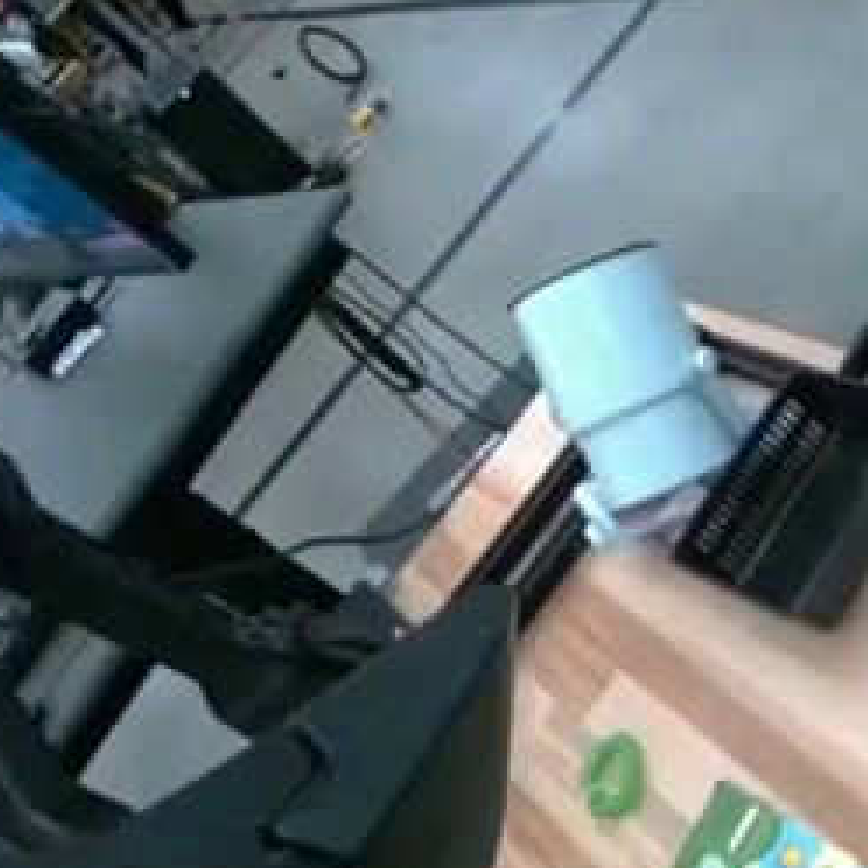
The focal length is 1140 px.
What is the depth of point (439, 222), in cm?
338.1
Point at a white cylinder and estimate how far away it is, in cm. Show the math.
Location: (603, 323)
Edges: (577, 271), (679, 485)
Apparent span = √((679 − 577)² + (485 − 271)²) = 237 px
True span ≈ 14.9 cm
Depth = focal length × true span ÷ apparent span = 1140 × 14.9 ÷ 237 = 71.7 cm
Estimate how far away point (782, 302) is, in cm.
221.7
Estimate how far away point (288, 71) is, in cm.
484.6
